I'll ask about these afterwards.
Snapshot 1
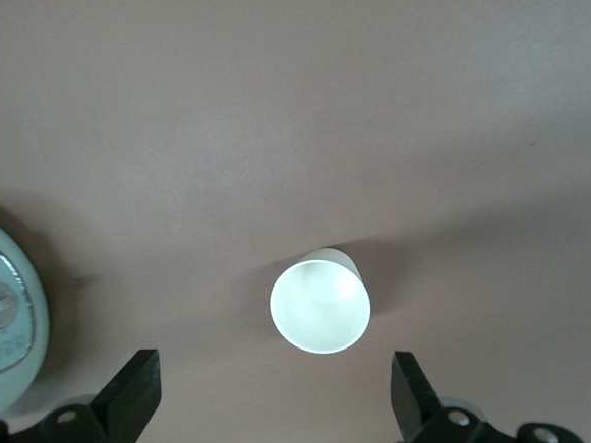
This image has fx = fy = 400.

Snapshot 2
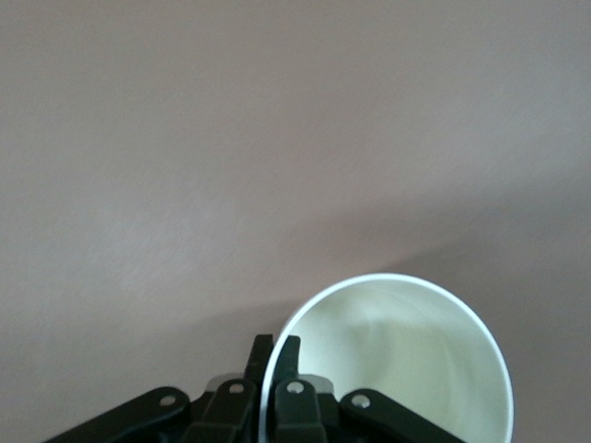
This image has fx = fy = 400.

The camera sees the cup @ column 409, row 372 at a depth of 19.4 centimeters.
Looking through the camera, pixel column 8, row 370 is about 23.3 centimeters away.
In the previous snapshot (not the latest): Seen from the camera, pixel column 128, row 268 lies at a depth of 41.0 centimeters.
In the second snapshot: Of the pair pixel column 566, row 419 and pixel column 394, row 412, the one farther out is pixel column 566, row 419.
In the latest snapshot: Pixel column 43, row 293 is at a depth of 23.4 centimeters.
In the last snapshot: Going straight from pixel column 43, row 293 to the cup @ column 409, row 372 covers 21.3 centimeters.
